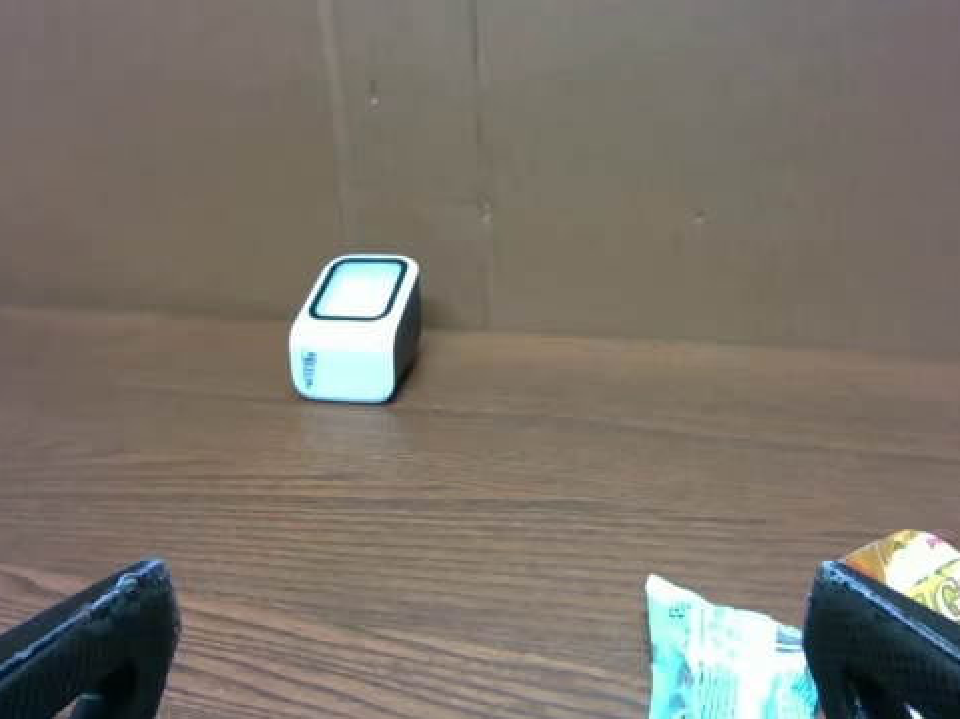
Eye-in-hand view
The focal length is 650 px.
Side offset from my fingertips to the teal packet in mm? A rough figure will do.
97 mm to the right

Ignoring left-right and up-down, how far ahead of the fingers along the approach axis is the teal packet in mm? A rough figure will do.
112 mm

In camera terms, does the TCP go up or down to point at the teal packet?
down

